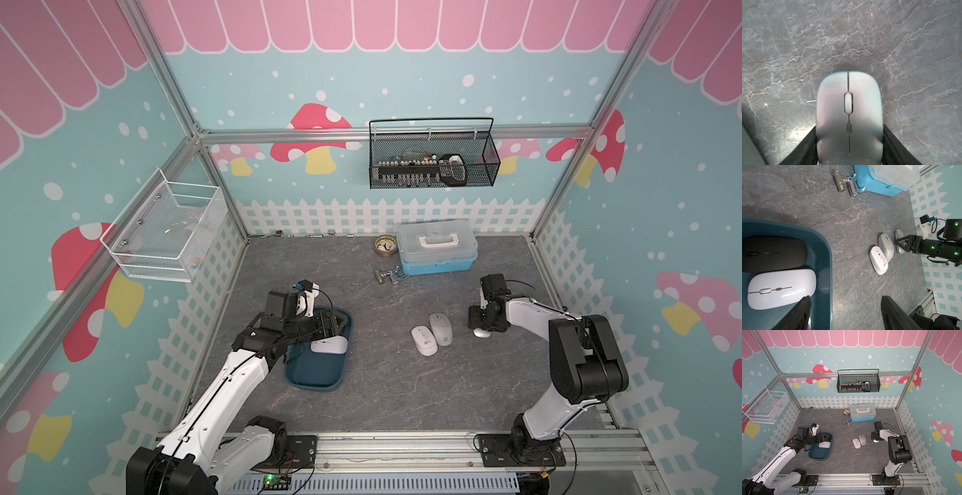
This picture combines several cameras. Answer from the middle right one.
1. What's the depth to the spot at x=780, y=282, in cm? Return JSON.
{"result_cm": 16.7}
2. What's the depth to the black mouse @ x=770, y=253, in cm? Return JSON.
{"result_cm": 16.3}
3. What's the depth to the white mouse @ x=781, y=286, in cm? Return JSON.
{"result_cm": 16.5}
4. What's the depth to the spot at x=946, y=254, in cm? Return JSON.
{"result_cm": 34.7}
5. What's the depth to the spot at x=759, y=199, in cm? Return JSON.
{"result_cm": 18.3}
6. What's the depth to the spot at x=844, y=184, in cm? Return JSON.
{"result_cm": 32.4}
